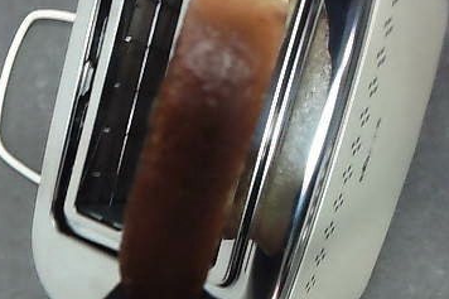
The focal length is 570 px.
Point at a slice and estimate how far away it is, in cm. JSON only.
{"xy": [196, 136], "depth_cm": 9.3}
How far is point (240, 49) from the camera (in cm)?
9.1
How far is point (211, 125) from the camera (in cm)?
9.2
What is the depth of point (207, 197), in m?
0.10
